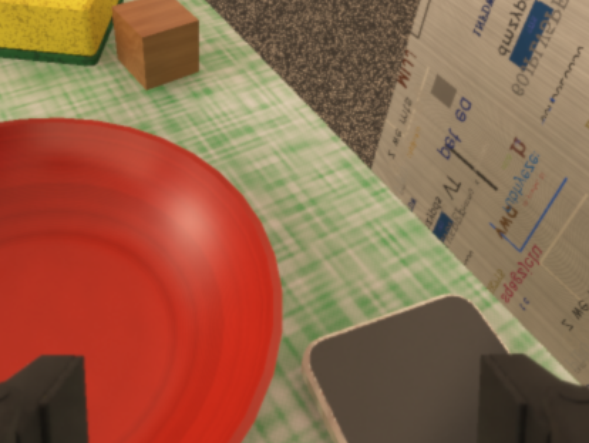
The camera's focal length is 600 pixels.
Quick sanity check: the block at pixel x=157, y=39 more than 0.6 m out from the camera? no
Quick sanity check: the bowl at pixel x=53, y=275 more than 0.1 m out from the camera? yes
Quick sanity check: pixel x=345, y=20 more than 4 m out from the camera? no
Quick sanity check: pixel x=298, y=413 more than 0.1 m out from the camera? yes
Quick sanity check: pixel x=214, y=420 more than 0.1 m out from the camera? yes
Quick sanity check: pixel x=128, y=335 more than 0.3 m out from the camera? no
